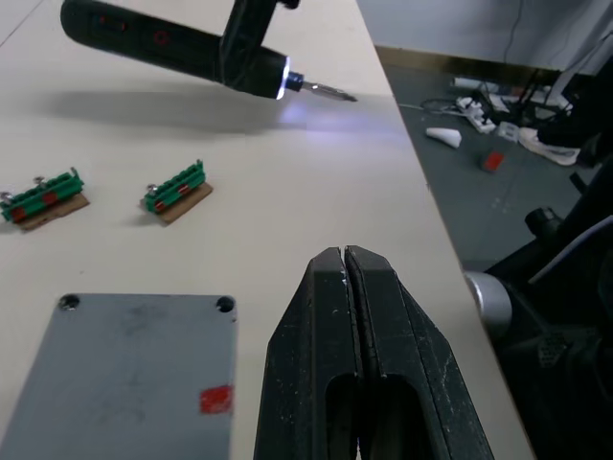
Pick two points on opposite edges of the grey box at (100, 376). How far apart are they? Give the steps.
Actual span ≈ 6.9 cm
Opposite edges: (28, 376), (235, 376)
Span in the image = 235 - 28 = 207 px
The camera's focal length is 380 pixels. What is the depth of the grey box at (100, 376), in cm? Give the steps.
Depth = focal length × actual span / span in the image = 380 × 6.9 / 207 = 12.7 cm
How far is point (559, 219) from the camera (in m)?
0.524
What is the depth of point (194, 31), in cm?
29.3
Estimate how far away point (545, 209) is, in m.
0.539
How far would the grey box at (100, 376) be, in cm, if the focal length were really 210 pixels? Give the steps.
Depth = focal length × actual span / span in the image = 210 × 6.9 / 207 = 7.0 cm
